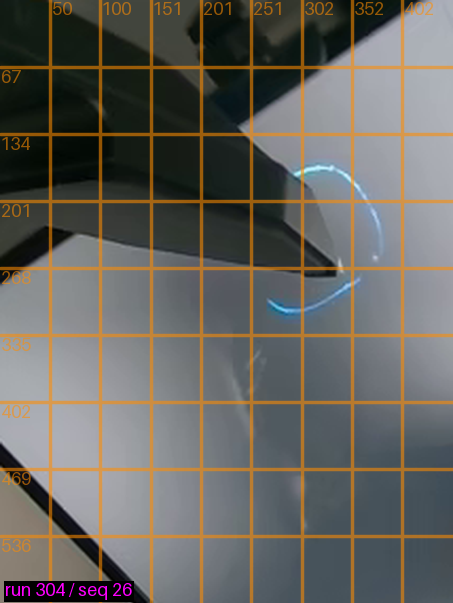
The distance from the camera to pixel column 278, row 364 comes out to 232 mm.
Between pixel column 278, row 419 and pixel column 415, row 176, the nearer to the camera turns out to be pixel column 415, row 176.
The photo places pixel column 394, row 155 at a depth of 200 mm.
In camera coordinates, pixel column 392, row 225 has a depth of 208 mm.
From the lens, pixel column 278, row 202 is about 104 mm away.
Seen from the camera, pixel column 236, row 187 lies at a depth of 96 mm.
